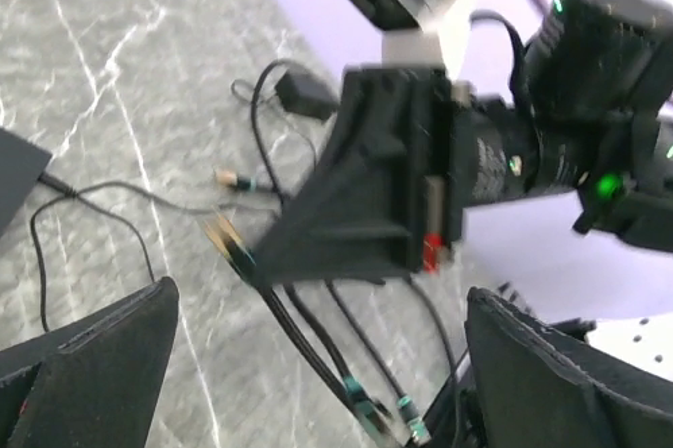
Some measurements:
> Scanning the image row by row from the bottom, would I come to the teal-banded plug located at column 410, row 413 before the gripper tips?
Yes.
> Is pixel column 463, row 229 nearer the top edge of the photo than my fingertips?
Yes.
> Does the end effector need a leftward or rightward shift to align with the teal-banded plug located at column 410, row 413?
Right.
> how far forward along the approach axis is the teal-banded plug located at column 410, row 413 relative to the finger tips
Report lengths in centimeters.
9.8cm.
